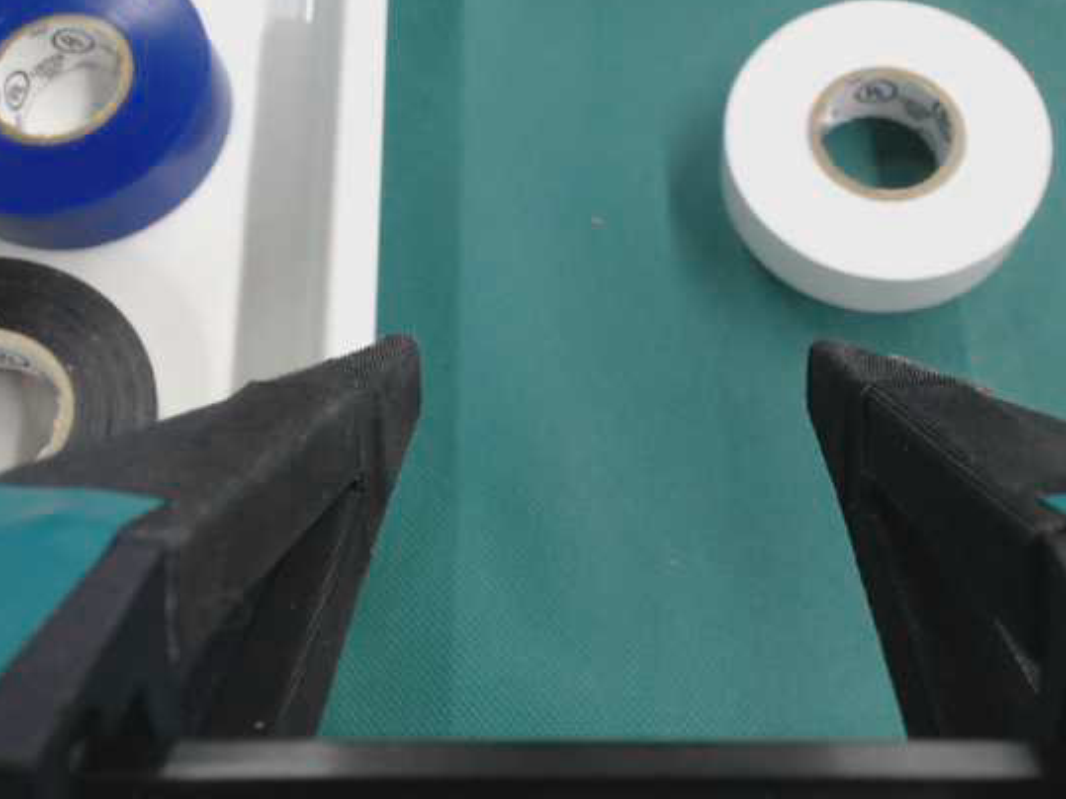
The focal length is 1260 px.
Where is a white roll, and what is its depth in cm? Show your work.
Pixel: (861, 246)
Opposite edges: (724, 156), (1051, 156)
Apparent size = 1051 - 724 = 327 px
Actual size ≈ 7.5 cm
Distance from the camera = focal length * actual size / apparent size = 1260 * 7.5 / 327 = 28.9 cm
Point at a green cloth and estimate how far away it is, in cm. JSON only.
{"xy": [616, 556], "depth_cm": 27.6}
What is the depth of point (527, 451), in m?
0.286
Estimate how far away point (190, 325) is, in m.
0.299
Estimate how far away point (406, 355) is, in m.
0.169
